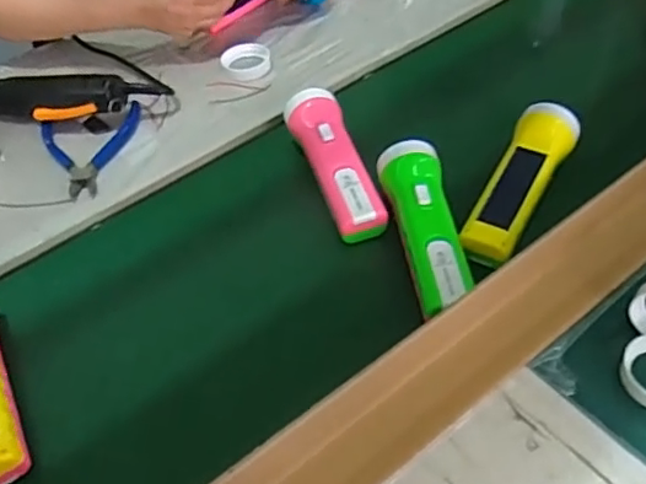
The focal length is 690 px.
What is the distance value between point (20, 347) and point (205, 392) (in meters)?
0.16

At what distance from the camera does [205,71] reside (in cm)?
78.2

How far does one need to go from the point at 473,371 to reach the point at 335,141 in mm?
251

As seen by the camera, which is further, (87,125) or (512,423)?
(87,125)

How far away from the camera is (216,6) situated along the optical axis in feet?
2.57

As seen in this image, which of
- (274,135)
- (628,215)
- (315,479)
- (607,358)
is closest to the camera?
(315,479)

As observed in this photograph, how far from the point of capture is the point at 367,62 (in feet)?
2.54

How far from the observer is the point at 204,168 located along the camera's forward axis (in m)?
0.69

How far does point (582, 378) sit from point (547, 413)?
43mm

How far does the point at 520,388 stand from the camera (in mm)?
471

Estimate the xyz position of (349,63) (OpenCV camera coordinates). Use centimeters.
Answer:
(2.9, -19.9, 77.3)

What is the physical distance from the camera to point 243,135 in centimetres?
71.1

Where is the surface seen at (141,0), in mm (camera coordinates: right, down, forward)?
(-198, -263, 757)

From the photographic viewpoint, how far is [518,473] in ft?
1.43

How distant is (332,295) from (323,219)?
0.287 feet

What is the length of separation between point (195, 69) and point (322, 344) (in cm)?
39.8

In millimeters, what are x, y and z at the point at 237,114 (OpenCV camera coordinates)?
(-90, -133, 728)

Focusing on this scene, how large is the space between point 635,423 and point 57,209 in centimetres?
51.1

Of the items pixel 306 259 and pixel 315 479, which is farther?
pixel 306 259

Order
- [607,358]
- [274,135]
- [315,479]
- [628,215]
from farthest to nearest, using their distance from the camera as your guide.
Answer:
[274,135], [628,215], [607,358], [315,479]

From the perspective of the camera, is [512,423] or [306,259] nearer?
[512,423]

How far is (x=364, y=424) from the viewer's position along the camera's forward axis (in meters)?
0.45

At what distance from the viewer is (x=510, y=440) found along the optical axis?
449 mm
